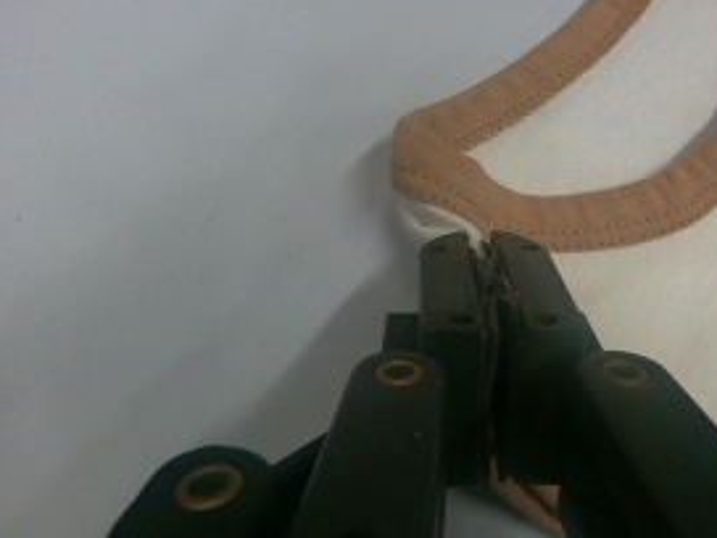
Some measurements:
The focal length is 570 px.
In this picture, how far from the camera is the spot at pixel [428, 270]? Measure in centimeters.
Its depth is about 8.8cm.
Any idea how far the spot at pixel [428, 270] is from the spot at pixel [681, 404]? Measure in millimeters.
They're about 40mm apart.
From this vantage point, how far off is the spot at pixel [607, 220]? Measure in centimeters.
I'd say 11.2cm.
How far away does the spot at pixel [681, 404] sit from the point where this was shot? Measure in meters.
Around 0.062m.
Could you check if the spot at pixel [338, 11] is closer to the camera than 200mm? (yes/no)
Yes.
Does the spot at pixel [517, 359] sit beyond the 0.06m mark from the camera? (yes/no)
Yes.
